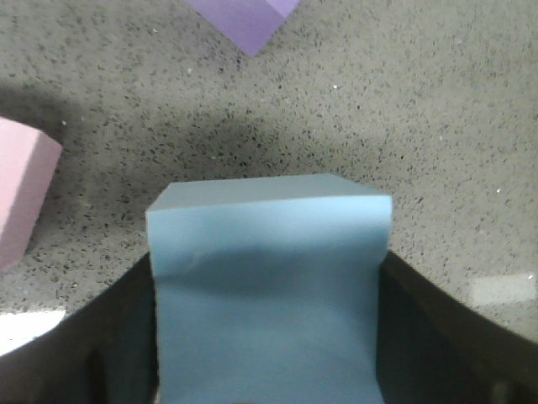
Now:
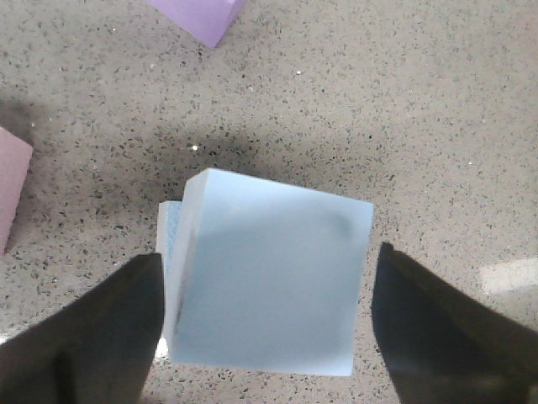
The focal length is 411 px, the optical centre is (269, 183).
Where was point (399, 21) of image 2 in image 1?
[439, 41]
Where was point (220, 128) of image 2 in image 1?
[253, 138]
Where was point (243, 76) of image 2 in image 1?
[279, 87]
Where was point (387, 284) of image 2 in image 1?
on the gripper
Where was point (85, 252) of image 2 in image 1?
[107, 257]
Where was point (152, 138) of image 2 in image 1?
[184, 145]
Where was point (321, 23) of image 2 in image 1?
[361, 38]
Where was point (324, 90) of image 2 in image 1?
[359, 107]
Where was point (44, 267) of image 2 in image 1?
[65, 271]
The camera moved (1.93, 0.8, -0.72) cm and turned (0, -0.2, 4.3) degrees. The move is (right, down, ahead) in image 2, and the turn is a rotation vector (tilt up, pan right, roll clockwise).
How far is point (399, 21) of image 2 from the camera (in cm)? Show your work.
Match in image 1: (439, 41)
Lens distortion: small
Corrected for the turn = (439, 41) rotated by (0, 0.2, -4.3) degrees = (430, 28)
Disparity in x = 430 - 399 = 31 px
Pixels from centre = 430 - 269 = 161 px
Depth = (focal length * move right - pixels from centre * move ahead) / disparity = (411 * 1.93 - 161 * (-0.72)) / 31 = (793.23 - (-115.92)) / 31 = 909.15 / 31 = 29.3 cm
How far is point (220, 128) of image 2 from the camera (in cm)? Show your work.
Match in image 1: (253, 138)
Lens distortion: small
Corrected for the turn = (253, 138) rotated by (0, 0.2, -4.3) degrees = (251, 139)
Disparity in x = 251 - 220 = 31 px
Pixels from centre = 251 - 269 = -18 px
Depth = (focal length * move right - pixels from centre * move ahead) / disparity = (411 * 1.93 - (-18) * (-0.72)) / 31 = (793.23 - 12.96) / 31 = 780.27 / 31 = 25.2 cm
